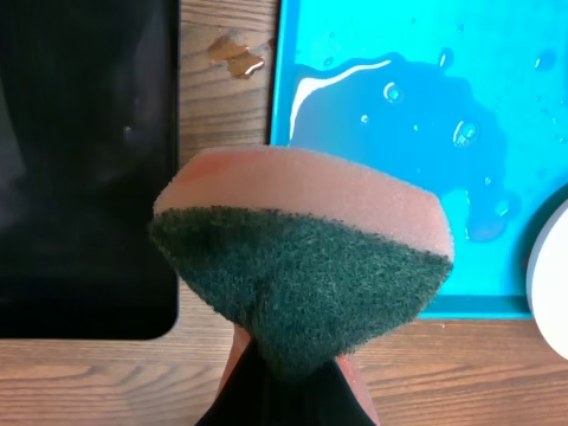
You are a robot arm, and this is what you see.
Seen from the camera, the spot at x=561, y=404 lies at a depth of 420 mm.
From where the picture was taken, the spot at x=434, y=356 is about 378 mm away.
Along the camera's viewing axis, the spot at x=464, y=89 is 291 mm out.
Straight-line distance, the spot at x=434, y=356 to the spot at x=561, y=404: 179 mm.
The camera is separated from the spot at x=533, y=159 by 316 mm.
The range from the camera to the spot at x=187, y=342 is 341 mm.
Looking through the camera, the spot at x=374, y=231 is about 63 mm away.
